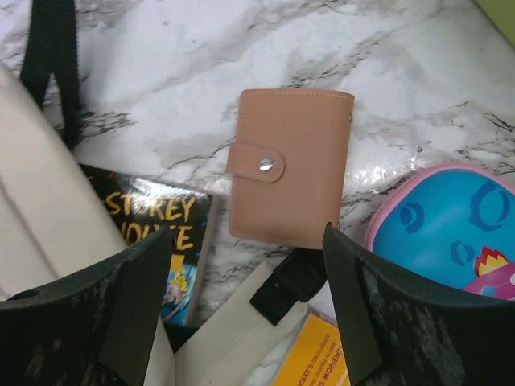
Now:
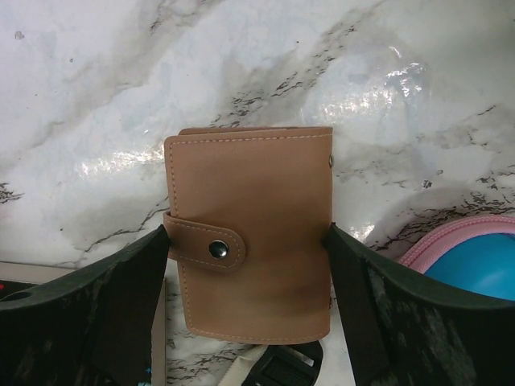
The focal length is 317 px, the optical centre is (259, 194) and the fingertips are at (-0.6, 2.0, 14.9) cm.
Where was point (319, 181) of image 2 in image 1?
[340, 127]
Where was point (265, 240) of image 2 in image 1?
[301, 162]
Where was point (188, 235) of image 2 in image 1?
[245, 153]
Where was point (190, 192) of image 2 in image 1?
[252, 126]
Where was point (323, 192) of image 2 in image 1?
[342, 135]
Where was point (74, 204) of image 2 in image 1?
[169, 133]
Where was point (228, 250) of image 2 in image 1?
[272, 165]
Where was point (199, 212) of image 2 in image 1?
[256, 139]
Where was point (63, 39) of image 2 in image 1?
[192, 28]
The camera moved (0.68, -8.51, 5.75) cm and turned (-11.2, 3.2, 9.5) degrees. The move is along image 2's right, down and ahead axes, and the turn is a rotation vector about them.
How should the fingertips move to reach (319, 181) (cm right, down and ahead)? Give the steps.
Same point in image 1: (340, 127)
Lens distortion: small
Without the rotation = (340, 127) rotated by (11.2, -3.2, -9.5) degrees = (308, 48)
Disparity in y = 48 − 181 = -133 px
Pixels from centre = 48 − 194 = -146 px
Depth = (focal length × move down − pixels from centre × move ahead) ÷ disparity = (317 × (-8.51) − (-146) × 5.75) ÷ (-133) = (-2697.67 − (-839.5)) ÷ (-133) = -1858.17 ÷ (-133) = 14.0 cm
Right of the camera = (x − centre x) × depth ÷ focal length = (319 − 259) × 14.0 ÷ 317 = 2.6 cm
Down from the camera = (y − centre y) × depth ÷ focal length = (181 − 194) × 14.0 ÷ 317 = -0.6 cm
From the fingertips = (right, down, depth) − fingertips = (2.6, -0.6, 14.0) − (-0.6, 2.0, 14.9) = (3.2, -2.6, -0.9) cm
Between the fingers? no
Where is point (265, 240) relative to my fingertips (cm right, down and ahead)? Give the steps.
Same point in image 1: (301, 162)
Lens distortion: small
Without the rotation = (301, 162) rotated by (11.2, -3.2, -9.5) degrees = (273, 93)
Disparity in y = 93 − 240 = -147 px
Pixels from centre = 93 − 194 = -101 px
Depth = (focal length × move down − pixels from centre × move ahead) ÷ disparity = (317 × (-8.51) − (-101) × 5.75) ÷ (-147) = (-2697.67 − (-580.75)) ÷ (-147) = -2116.92 ÷ (-147) = 14.4 cm
Right of the camera = (x − centre x) × depth ÷ focal length = (265 − 259) × 14.4 ÷ 317 = 0.3 cm
Down from the camera = (y − centre y) × depth ÷ focal length = (240 − 194) × 14.4 ÷ 317 = 2.1 cm
From the fingertips = (right, down, depth) − fingertips = (0.3, 2.1, 14.4) − (-0.6, 2.0, 14.9) = (0.9, 0.1, -0.5) cm
Between the fingers? yes
